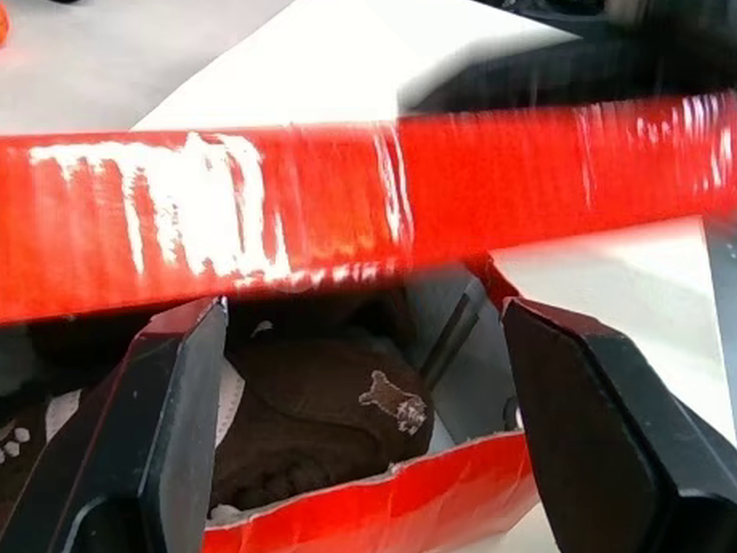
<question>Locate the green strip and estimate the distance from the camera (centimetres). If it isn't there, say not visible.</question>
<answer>not visible</answer>
